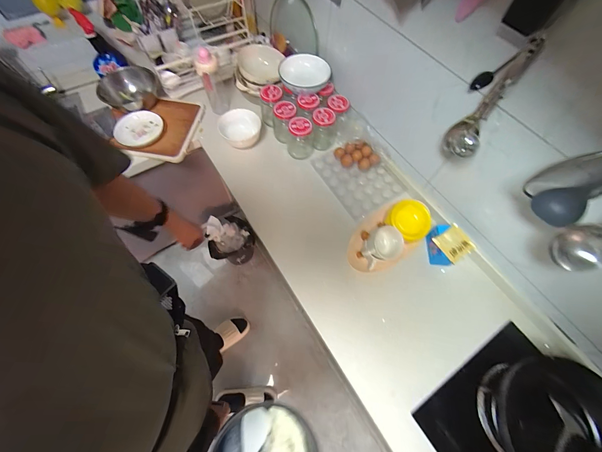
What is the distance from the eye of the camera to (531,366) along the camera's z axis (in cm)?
61.4

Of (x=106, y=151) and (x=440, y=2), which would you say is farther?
(x=440, y=2)

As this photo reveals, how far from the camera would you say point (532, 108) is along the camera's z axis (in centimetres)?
51.1

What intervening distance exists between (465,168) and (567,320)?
470 millimetres

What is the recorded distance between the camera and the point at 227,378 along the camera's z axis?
140.9cm

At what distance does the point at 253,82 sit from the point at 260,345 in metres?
1.30

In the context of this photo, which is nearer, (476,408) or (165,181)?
(476,408)

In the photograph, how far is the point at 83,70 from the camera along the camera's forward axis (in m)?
1.07

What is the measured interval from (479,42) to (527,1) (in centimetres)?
11.3

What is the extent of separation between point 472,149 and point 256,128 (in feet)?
2.32

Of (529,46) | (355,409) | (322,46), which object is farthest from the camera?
(355,409)

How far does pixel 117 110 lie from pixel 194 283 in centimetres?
98.8

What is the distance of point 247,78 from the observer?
0.97 meters

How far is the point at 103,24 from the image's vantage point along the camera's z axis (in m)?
1.01

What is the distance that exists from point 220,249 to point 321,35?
105.4 cm

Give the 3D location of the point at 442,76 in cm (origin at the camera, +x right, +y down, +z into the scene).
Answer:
(35.1, -37.2, 63.7)

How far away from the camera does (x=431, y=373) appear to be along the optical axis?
0.65 meters

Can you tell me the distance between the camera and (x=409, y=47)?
68.7 centimetres

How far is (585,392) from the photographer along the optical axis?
0.56 m

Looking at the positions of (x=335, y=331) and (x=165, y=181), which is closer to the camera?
(x=335, y=331)

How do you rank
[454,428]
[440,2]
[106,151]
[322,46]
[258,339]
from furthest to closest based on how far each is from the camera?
[258,339]
[322,46]
[454,428]
[440,2]
[106,151]

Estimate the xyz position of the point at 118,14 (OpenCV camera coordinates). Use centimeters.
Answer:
(-69.5, -80.7, 97.9)

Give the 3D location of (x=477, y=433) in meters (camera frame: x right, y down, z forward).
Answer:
(0.417, 0.491, 0.606)
